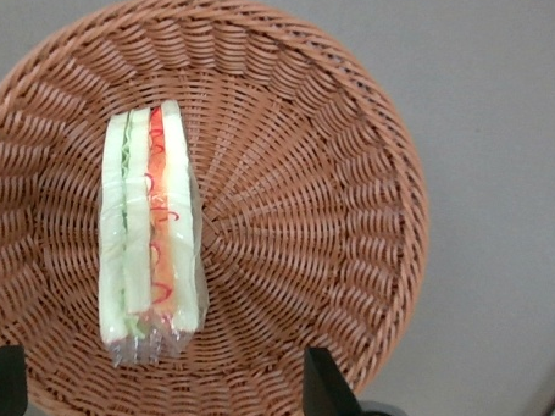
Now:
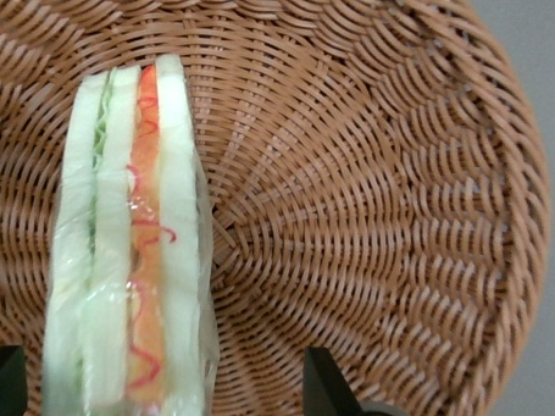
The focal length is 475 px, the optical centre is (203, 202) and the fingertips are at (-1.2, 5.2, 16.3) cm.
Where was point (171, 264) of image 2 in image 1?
[176, 232]
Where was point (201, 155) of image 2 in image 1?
[193, 168]
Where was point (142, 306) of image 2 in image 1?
[159, 258]
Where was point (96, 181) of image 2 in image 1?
[125, 184]
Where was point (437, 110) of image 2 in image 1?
[352, 134]
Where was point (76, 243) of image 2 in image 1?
[115, 222]
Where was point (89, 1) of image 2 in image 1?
[115, 66]
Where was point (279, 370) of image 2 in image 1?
[254, 327]
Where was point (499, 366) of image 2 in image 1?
[402, 307]
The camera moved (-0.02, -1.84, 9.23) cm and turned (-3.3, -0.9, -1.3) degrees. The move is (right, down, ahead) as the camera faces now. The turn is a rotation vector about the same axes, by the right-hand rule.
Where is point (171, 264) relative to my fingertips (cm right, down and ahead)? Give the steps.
In image 1: (176, 232)
Lens distortion: small
Corrected for the turn = (176, 232) rotated by (3.3, 0.9, 1.3) degrees = (183, 204)
Shift in y = 204 - 264 = -60 px
Pixels from centre = 204 - 202 = 2 px
Depth = (focal length · move down - pixels from centre · move ahead) / shift = (475 · (-1.84) - 2 · 9.23) / (-60) = (-874 - 18.46) / (-60) = -892.46 / (-60) = 14.9 cm
Right of the camera = (x - centre x) · depth / focal length = (171 - 203) · 14.9 / 475 = -1.0 cm
Down from the camera = (y - centre y) · depth / focal length = (264 - 202) · 14.9 / 475 = 1.9 cm
Offset = (right, down, depth) - fingertips = (-1.0, 1.9, 14.9) - (-1.2, 5.2, 16.3) = (0.2, -3.3, -1.4) cm
Between the fingers? no
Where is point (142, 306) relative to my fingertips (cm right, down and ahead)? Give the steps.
In image 1: (159, 258)
Lens distortion: small
Corrected for the turn = (159, 258) rotated by (3.3, 0.9, 1.3) degrees = (166, 229)
Shift in y = 229 - 306 = -77 px
Pixels from centre = 229 - 202 = 27 px
Depth = (focal length · move down - pixels from centre · move ahead) / shift = (475 · (-1.84) - 27 · 9.23) / (-77) = (-874 - 249.21) / (-77) = -1123.21 / (-77) = 14.6 cm
Right of the camera = (x - centre x) · depth / focal length = (142 - 203) · 14.6 / 475 = -1.9 cm
Down from the camera = (y - centre y) · depth / focal length = (306 - 202) · 14.6 / 475 = 3.2 cm
Offset = (right, down, depth) - fingertips = (-1.9, 3.2, 14.6) - (-1.2, 5.2, 16.3) = (-0.7, -2.0, -1.7) cm
Between the fingers? no
